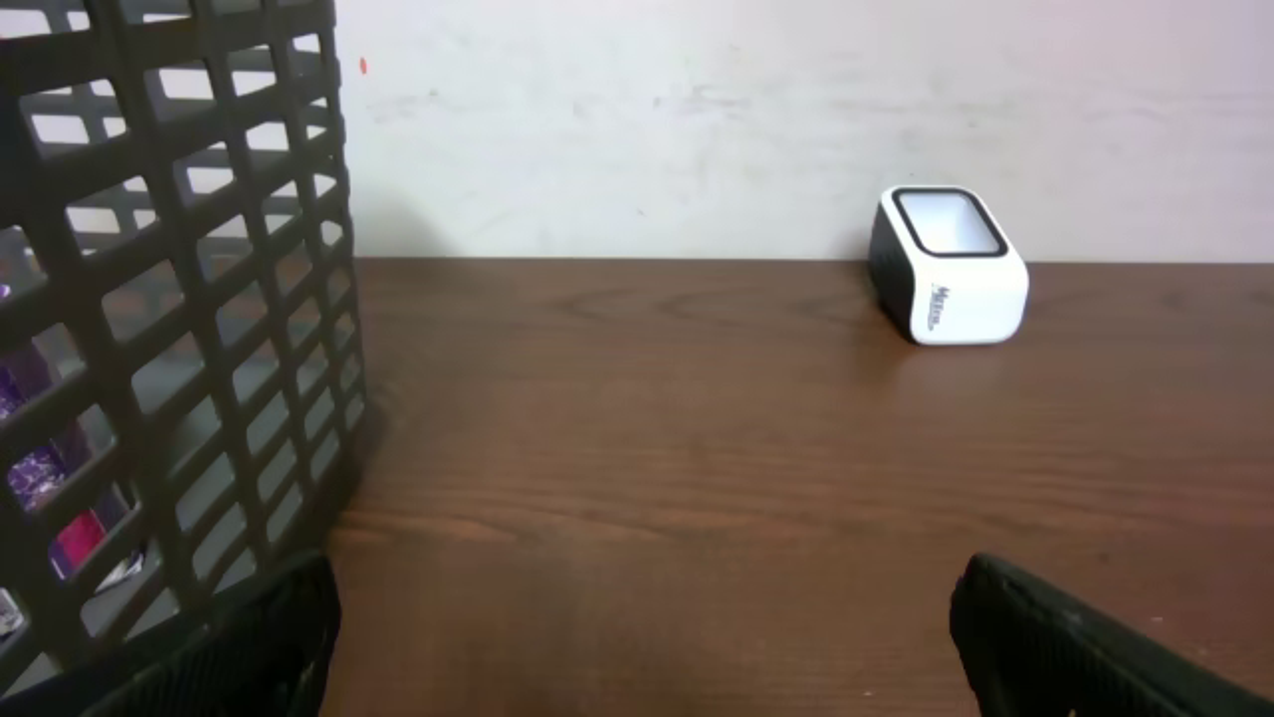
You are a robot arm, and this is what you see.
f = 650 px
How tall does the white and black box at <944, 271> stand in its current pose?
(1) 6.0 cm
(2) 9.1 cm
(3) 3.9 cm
(2) 9.1 cm
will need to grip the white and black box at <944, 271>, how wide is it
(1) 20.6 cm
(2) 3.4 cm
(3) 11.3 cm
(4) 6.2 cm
(3) 11.3 cm
